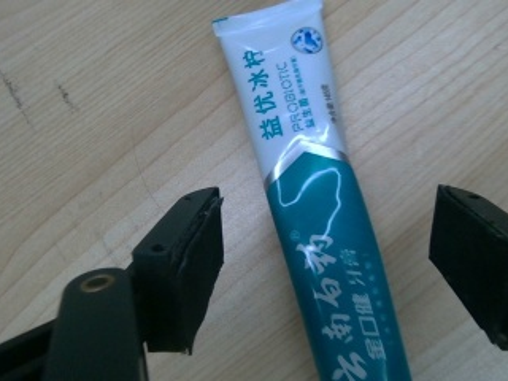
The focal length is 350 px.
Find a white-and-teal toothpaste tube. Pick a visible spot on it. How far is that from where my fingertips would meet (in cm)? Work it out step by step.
Where the fingertips would meet: at (321, 213), depth ~ 11.4 cm
White-and-teal toothpaste tube: at (272, 38), depth ~ 13.6 cm
Ahead = object depth - fingertip depth = 13.6 - 11.4 = 2.2 cm
Right of the fingertips ~ -1.8 cm
Down from the fingertips ~ -6.8 cm
Total distance = sqrt(ahead**2 + right**2 + down**2) = sqrt(2.2**2 + (-1.8)**2 + (-6.8)**2) = 7.4 cm
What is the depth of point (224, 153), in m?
0.149
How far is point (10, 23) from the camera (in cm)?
16.5
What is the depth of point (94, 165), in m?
0.154
